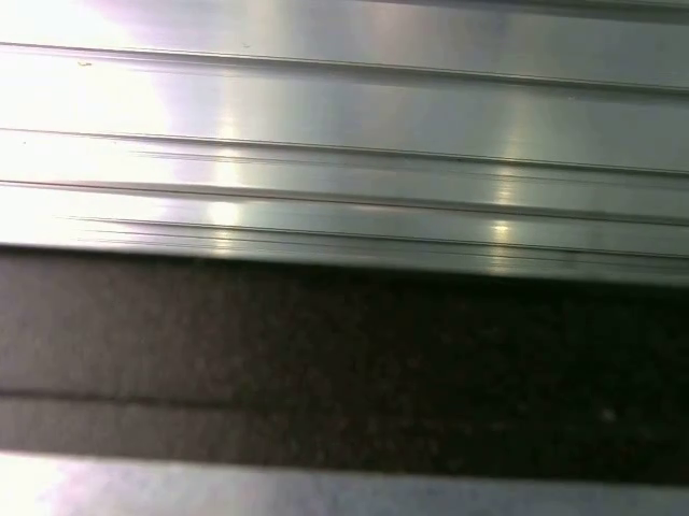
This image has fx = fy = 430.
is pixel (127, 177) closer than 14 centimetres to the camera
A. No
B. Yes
A. No
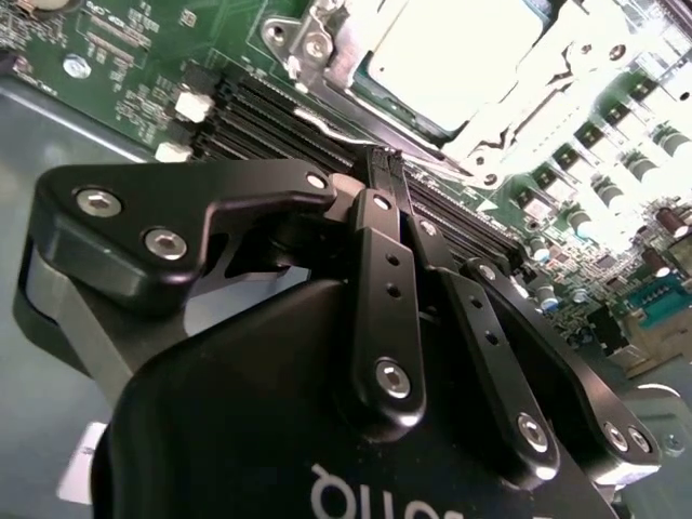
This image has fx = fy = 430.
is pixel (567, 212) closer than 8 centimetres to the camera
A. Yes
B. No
B. No
